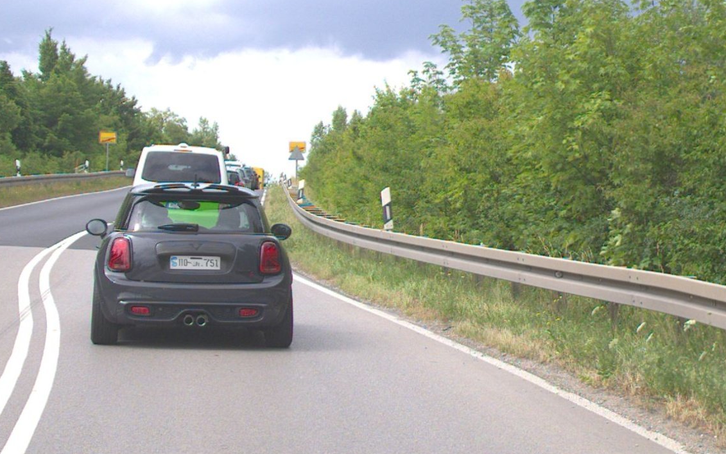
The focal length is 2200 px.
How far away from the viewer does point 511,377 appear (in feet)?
55.2

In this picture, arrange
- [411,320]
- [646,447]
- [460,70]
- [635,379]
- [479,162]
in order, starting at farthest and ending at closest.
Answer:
1. [460,70]
2. [479,162]
3. [411,320]
4. [635,379]
5. [646,447]

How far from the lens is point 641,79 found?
2599 centimetres

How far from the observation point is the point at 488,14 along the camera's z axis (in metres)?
39.0

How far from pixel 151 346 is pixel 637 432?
21.8 ft

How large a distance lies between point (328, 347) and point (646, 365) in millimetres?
3617

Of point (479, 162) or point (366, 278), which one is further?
point (479, 162)

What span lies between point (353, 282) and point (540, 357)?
1212cm

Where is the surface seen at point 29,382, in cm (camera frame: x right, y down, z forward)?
(-235, 109, 1560)

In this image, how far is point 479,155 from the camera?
34.2 m

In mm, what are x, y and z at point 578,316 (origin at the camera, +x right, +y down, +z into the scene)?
(2009, 823, 20440)

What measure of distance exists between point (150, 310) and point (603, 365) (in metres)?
3.81

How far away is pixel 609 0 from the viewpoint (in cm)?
2670

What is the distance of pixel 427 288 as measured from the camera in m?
26.1

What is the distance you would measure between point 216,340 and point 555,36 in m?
8.47

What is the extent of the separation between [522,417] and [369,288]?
14.3 m

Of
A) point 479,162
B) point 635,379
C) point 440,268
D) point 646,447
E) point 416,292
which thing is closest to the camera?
point 646,447

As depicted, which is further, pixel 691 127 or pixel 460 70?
pixel 460 70

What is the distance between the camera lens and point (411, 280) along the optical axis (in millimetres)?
27411

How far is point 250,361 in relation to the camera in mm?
17740

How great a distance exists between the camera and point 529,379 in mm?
16574

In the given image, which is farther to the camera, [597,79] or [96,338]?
[597,79]

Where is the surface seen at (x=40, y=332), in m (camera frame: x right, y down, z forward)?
(-2.95, 0.96, 20.13)
